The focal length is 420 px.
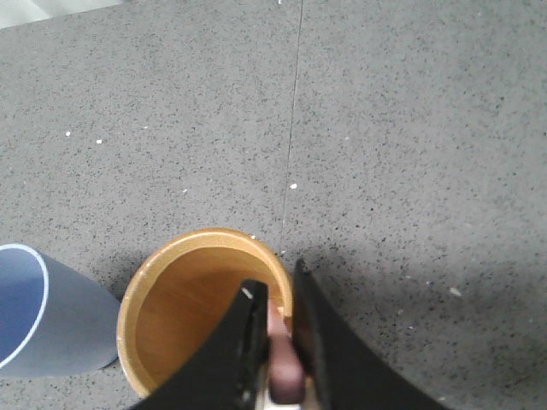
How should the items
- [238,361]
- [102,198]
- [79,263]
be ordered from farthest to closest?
[102,198], [79,263], [238,361]

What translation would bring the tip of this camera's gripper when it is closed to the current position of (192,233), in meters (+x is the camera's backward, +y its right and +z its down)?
(-0.091, -0.042, -0.013)

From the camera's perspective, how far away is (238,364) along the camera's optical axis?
2.90 inches

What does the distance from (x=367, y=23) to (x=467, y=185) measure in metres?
0.197

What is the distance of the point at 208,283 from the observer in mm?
242

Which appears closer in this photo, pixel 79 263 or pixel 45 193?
pixel 79 263

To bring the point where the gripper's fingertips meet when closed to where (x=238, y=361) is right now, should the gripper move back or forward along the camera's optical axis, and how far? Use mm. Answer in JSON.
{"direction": "back", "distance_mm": 42}

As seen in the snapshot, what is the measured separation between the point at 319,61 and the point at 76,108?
277 millimetres

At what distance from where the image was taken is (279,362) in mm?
91

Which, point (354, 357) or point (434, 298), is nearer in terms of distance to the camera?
point (354, 357)

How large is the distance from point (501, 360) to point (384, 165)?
0.158 meters

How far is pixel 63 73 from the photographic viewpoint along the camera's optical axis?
0.514 m

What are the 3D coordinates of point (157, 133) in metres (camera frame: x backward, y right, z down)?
(-0.426, -0.114, -0.062)

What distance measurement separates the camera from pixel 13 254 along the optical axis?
272mm

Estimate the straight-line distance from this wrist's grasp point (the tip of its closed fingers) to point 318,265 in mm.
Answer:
206

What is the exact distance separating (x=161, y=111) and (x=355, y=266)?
0.849 feet

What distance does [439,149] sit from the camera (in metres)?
0.335

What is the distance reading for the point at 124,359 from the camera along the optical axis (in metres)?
0.188

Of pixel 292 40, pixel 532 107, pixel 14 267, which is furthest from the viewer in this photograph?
pixel 292 40

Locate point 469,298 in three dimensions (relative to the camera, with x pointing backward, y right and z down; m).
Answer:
(-0.280, 0.131, 0.068)

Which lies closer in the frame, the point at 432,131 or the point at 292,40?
the point at 432,131

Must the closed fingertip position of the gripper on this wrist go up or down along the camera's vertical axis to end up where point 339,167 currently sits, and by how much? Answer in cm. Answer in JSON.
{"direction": "up", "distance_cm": 5.5}

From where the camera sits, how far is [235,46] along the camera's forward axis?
45.3 cm

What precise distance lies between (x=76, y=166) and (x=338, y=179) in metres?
0.272

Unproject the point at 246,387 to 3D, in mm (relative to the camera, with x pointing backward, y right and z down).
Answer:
(-69, -4, 31)

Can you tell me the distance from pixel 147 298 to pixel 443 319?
191 mm

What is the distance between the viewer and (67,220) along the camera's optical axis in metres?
0.406
